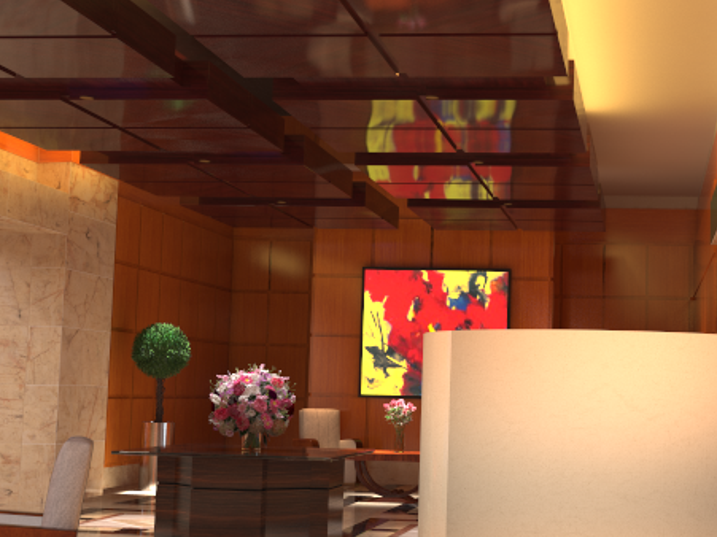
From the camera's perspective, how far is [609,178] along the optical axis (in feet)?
62.2

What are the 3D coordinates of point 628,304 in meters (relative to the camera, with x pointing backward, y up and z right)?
(-20.35, -0.52, 3.95)

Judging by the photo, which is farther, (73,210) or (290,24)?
(73,210)

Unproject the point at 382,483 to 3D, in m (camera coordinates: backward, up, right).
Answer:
(-18.66, -2.84, 0.32)

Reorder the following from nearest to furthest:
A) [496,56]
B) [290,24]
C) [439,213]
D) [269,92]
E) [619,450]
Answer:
[619,450] < [290,24] < [496,56] < [269,92] < [439,213]

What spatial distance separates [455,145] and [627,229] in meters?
9.11

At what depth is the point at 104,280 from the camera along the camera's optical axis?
51.8 ft

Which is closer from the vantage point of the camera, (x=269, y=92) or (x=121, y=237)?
(x=269, y=92)

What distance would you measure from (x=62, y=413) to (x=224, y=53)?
6920 mm

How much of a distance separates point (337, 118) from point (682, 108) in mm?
4896

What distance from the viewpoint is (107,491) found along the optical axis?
53.6 ft

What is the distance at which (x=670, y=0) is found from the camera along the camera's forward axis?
10360 millimetres

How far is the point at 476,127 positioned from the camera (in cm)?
1095

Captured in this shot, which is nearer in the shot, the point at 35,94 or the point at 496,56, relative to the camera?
the point at 496,56

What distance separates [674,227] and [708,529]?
64.7ft

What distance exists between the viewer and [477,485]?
1164mm

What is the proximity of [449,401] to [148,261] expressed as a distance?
17074 mm

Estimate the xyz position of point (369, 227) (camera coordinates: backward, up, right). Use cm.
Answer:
(-1798, 52, 15)

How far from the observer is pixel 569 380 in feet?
3.69

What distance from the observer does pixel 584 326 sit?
67.1 ft

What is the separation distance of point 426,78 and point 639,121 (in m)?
5.83

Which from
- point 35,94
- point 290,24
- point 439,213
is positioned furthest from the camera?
point 439,213

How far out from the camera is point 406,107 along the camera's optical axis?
1026 centimetres
